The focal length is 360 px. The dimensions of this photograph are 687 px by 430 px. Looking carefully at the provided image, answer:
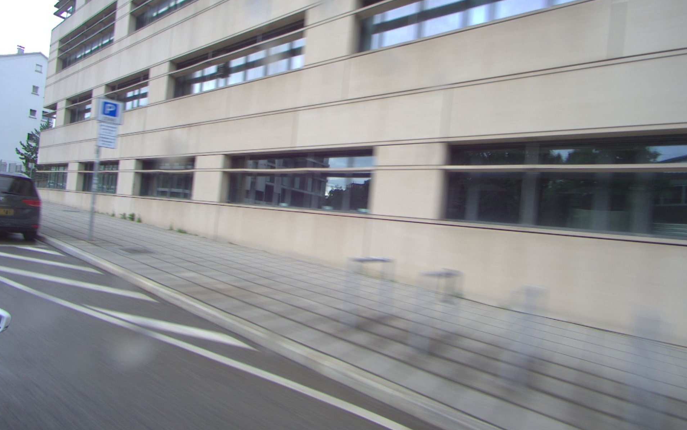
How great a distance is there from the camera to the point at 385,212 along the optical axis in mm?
8878

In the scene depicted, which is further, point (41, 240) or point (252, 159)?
point (252, 159)

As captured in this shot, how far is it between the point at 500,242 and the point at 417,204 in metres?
2.00

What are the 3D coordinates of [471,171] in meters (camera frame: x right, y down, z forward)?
(2.82, -0.93, 7.86)

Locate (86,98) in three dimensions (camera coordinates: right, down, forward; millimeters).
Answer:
(-16538, -7227, 23142)

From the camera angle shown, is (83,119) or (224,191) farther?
(83,119)

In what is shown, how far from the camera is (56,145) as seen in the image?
25.0m

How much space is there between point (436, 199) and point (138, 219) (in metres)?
14.5

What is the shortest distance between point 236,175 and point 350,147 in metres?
5.87

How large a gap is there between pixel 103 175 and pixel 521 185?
2246cm

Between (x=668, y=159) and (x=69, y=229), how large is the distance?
15767 millimetres

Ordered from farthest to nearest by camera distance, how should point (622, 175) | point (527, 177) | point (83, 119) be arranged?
point (83, 119) → point (527, 177) → point (622, 175)

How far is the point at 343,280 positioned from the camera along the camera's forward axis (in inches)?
317

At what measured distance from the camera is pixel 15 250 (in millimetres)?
7769

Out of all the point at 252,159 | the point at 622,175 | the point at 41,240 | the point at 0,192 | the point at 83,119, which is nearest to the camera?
the point at 622,175

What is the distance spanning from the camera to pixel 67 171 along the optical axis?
2321 cm

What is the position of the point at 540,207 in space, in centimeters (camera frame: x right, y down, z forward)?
(408, -16, 735)

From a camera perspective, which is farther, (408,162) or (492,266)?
(408,162)

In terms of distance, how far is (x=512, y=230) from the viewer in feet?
23.2

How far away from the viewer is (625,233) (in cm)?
649

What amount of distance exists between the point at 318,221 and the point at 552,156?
5911mm

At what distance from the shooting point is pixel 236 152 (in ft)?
41.6

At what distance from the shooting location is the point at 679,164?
618 centimetres
